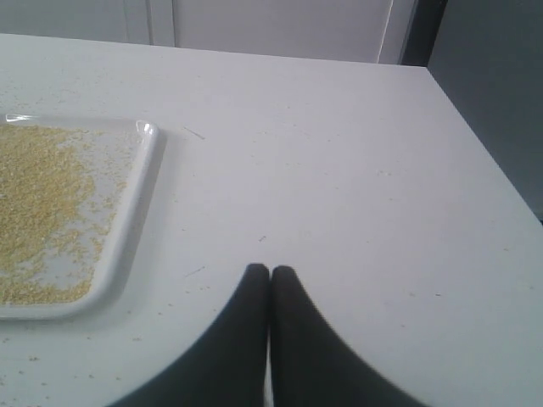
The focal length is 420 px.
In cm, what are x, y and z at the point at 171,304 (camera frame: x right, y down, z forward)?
(-6.7, 8.0, 28.3)

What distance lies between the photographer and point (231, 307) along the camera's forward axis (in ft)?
0.298

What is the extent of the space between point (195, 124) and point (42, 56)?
294 millimetres

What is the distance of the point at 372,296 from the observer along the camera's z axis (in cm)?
30.0

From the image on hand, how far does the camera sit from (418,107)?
55.7 centimetres

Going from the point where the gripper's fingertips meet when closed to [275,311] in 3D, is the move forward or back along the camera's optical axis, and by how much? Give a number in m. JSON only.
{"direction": "back", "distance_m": 0.030}

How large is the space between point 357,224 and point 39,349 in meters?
0.247

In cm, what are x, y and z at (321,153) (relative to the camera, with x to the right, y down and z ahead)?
(5.5, -3.6, 44.8)

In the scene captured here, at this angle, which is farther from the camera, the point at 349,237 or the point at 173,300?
the point at 349,237

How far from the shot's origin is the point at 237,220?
35.5 cm

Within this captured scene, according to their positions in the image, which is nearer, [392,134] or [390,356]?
[390,356]

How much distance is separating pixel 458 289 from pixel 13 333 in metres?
0.301

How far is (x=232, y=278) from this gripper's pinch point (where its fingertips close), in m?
0.189

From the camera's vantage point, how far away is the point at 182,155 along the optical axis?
0.428m

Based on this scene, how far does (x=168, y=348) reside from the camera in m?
0.258

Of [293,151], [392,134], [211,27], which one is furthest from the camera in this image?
[211,27]

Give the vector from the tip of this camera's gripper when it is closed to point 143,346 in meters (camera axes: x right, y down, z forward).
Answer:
(-0.077, 0.066, 0.138)

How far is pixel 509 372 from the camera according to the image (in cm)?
26.1

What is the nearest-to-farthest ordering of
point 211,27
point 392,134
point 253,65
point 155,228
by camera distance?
point 155,228, point 392,134, point 253,65, point 211,27

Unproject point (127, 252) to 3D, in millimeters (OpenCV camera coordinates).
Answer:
(-108, 50, 317)

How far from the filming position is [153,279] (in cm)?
29.9

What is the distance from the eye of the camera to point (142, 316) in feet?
0.900

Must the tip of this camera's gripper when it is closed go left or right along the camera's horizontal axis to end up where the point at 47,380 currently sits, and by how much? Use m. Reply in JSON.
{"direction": "left", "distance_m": 0.126}

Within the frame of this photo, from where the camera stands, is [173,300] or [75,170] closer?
[173,300]

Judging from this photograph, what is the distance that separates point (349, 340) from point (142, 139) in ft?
0.962

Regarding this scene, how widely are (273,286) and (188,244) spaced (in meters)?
0.237

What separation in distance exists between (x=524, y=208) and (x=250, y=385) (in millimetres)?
411
